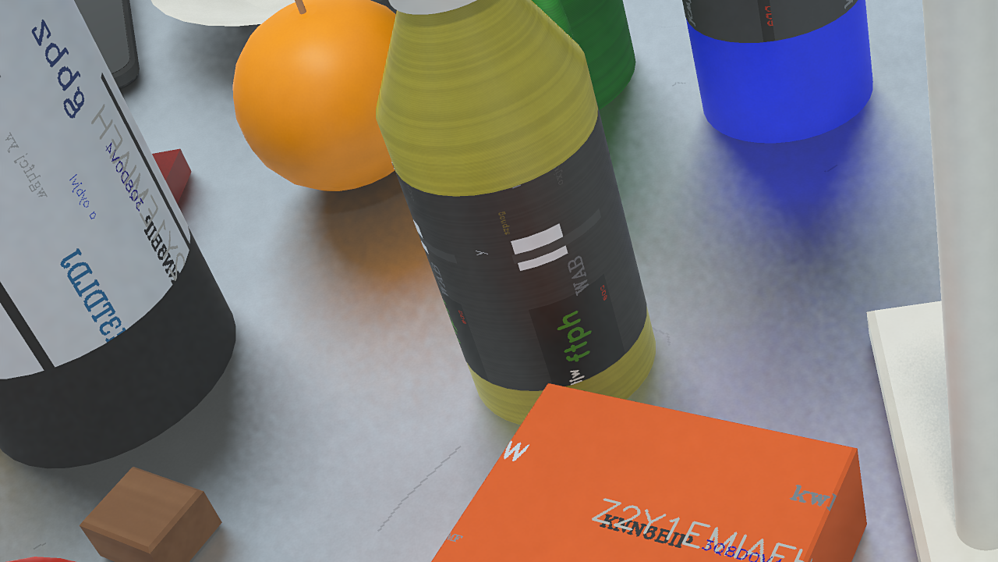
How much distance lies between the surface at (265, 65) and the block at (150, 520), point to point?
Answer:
169 mm
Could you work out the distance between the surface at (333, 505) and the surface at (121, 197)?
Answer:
109 mm
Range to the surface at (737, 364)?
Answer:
380 mm
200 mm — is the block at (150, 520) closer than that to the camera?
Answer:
Nope
